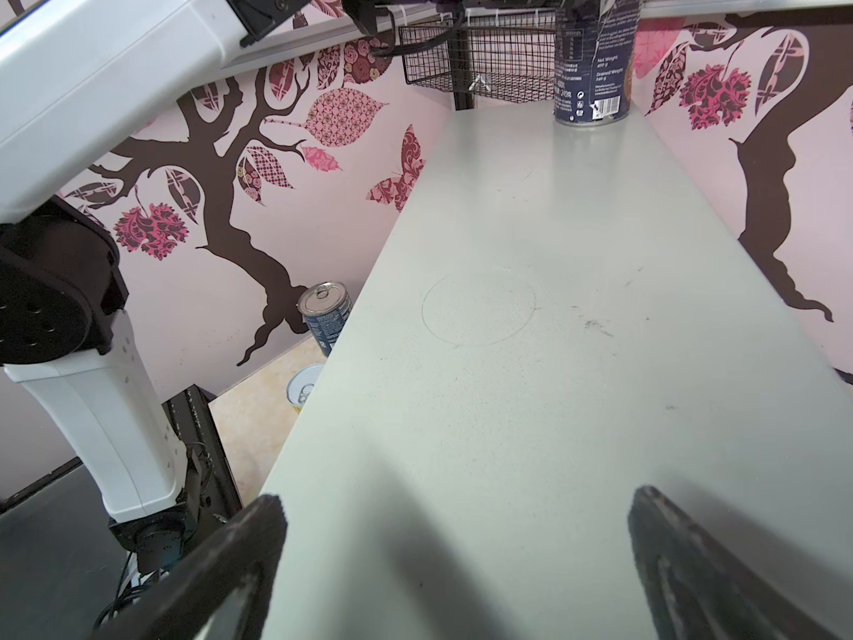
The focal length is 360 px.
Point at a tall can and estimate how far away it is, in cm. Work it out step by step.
Position in the image: (596, 28)
Edge pixels: (554, 60), (632, 64)
Apparent span = sqrt((632 - 554)^2 + (64 - 60)^2) = 78 px
Real span ≈ 6.7 cm
Distance from the camera = focal length * real span / apparent span = 360 * 6.7 / 78 = 30.9 cm
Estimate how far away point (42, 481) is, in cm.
56.1
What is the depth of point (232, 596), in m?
0.079
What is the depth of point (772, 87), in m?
0.453
